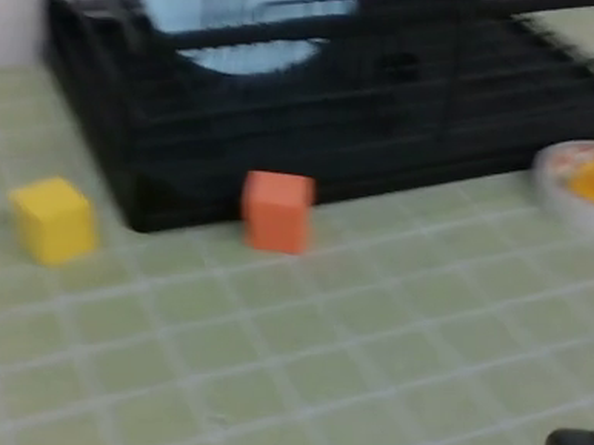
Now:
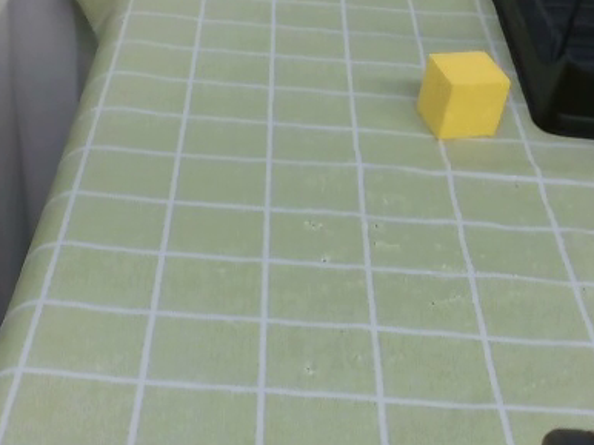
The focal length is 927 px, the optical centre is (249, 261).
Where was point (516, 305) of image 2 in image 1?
[142, 420]
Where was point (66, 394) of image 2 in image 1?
out of view
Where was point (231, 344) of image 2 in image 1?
out of view
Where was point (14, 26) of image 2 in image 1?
out of view
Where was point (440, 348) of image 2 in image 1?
out of view
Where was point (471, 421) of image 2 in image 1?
out of view
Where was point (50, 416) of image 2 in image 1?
out of view
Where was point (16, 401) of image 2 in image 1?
out of view
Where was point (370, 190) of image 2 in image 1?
out of view
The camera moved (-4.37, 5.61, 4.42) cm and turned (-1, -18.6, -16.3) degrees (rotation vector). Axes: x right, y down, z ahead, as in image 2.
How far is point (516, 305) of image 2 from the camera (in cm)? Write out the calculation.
In image 1: (142, 420)
Lens distortion: small
With the camera's turn undone = (142, 420) rotated by (1, 18.6, 16.3) degrees = (403, 411)
Disparity in x = 403 - 516 = -113 px
Pixels from centre = 403 - 249 = 154 px
Depth = (focal length · move right - pixels from centre · move ahead) / disparity = (927 · (-4.37) - 154 · 4.42) / (-113) = (-4050.99 - 680.68) / (-113) = -4731.67 / (-113) = 41.9 cm
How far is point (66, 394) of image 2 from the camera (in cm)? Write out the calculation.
In image 1: out of view, so can't triangulate
Estimated depth ≈ 36.8 cm
